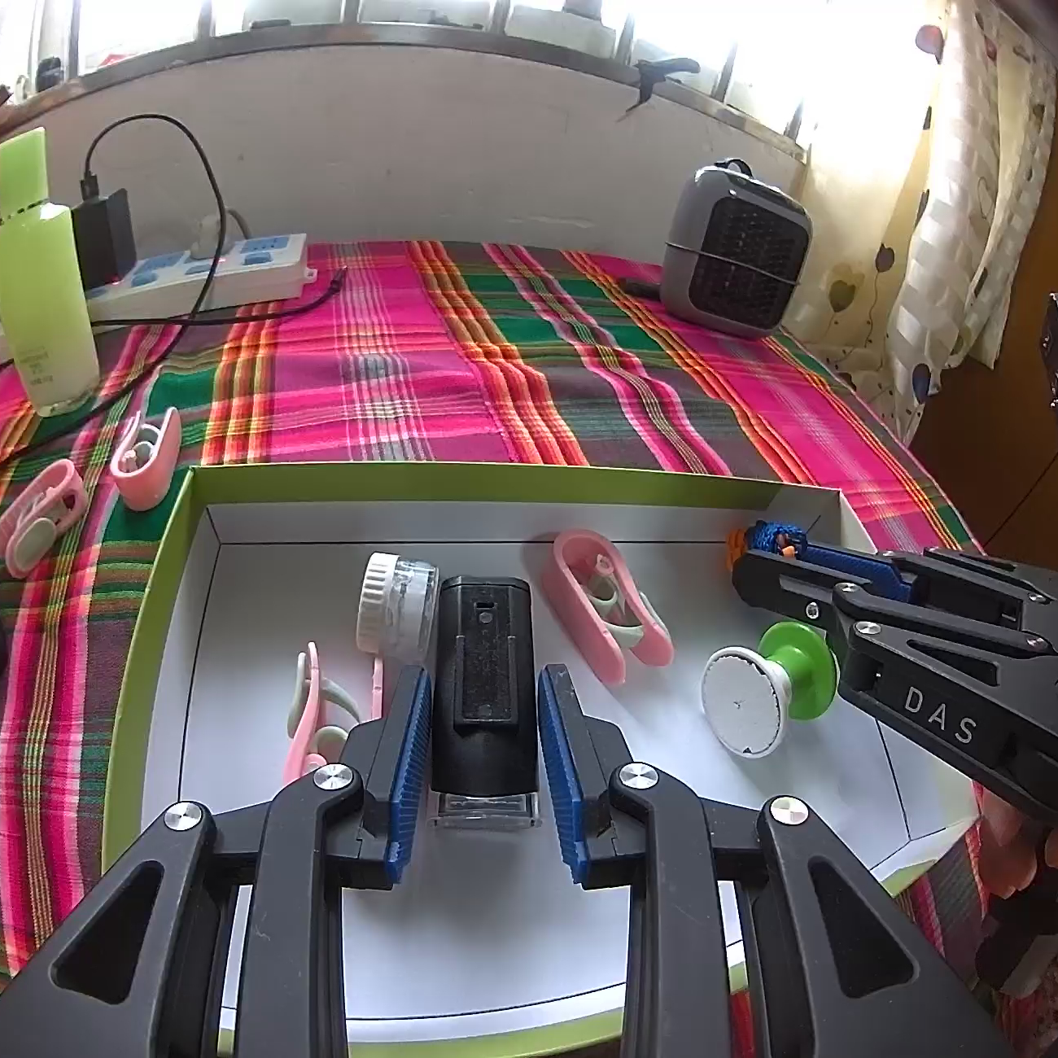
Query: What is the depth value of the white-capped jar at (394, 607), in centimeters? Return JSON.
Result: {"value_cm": 12}
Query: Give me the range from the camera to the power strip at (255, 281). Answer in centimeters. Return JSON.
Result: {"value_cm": 26}
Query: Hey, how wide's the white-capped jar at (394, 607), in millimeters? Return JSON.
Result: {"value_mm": 20}
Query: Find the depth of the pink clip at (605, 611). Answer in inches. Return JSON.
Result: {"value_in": 6}
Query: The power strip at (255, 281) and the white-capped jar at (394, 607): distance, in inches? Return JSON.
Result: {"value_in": 10}
